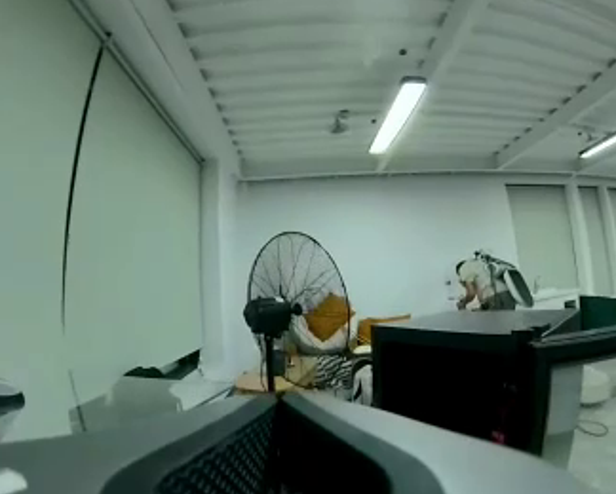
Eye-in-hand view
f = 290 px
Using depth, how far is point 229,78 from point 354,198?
2.69m.
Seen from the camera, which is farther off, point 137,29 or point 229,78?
Point 229,78.
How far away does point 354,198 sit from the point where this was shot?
4.56m.
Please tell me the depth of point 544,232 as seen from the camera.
4.56m.
